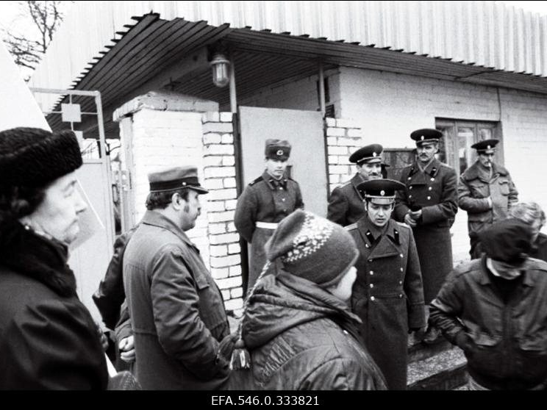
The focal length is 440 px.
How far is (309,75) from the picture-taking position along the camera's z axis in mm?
5607

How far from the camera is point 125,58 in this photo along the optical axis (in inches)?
182

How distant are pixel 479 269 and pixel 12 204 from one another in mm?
2033

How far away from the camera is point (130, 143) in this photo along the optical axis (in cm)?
445

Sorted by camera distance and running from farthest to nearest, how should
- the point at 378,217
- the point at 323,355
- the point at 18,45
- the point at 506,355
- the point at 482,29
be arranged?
the point at 18,45
the point at 482,29
the point at 378,217
the point at 506,355
the point at 323,355

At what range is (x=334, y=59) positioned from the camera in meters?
5.03

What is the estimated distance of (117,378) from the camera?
4.50ft

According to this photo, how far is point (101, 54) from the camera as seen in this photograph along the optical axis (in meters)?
4.41

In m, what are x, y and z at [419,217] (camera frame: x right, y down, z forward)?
(1.36, 0.12, 4.15)

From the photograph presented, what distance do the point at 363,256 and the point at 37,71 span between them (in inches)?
259

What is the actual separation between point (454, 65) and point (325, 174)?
2062 mm

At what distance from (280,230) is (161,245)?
70 cm

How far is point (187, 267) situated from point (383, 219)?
1.53m

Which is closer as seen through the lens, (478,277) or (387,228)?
(478,277)

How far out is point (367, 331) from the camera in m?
2.96

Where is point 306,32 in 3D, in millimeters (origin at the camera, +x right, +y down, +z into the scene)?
(296, -1530, 3932)

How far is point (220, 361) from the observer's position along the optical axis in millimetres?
2058

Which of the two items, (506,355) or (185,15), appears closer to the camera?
(506,355)

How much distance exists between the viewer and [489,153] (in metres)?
5.01

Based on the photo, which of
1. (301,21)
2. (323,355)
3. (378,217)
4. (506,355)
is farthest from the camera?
(301,21)

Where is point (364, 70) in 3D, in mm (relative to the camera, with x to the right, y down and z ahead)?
(1118, -1652, 5471)

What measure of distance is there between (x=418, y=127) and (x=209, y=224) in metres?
3.30

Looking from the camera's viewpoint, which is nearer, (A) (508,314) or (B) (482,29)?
(A) (508,314)
